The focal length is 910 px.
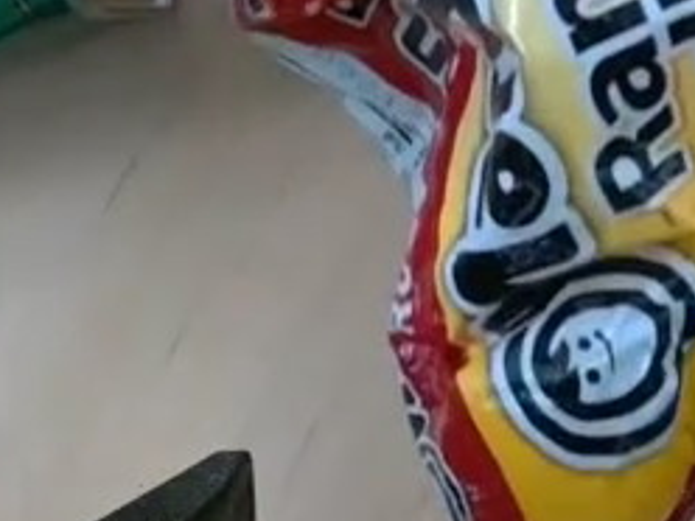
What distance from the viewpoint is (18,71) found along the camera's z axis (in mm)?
137

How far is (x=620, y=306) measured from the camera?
0.233 feet

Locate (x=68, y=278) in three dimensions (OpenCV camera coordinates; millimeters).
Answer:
(-43, 3, 145)

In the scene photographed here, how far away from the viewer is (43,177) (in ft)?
0.462

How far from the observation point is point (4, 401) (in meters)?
0.153

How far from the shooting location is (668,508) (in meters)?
0.075

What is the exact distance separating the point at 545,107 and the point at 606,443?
1.08 inches

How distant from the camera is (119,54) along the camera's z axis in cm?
13.4

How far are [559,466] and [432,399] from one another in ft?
0.039

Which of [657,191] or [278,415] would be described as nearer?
[657,191]

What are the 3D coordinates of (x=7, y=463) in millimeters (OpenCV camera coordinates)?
(-57, 35, 157)

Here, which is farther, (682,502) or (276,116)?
(276,116)

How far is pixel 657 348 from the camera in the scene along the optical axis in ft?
0.232

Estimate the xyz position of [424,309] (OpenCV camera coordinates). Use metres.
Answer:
(0.007, 0.004, 0.077)

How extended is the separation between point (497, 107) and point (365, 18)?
23mm

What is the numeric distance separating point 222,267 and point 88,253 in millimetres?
21

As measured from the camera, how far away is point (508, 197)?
0.237 ft

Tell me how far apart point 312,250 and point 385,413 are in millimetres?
29

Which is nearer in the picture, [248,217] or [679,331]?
[679,331]

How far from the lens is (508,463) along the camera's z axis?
7.4cm
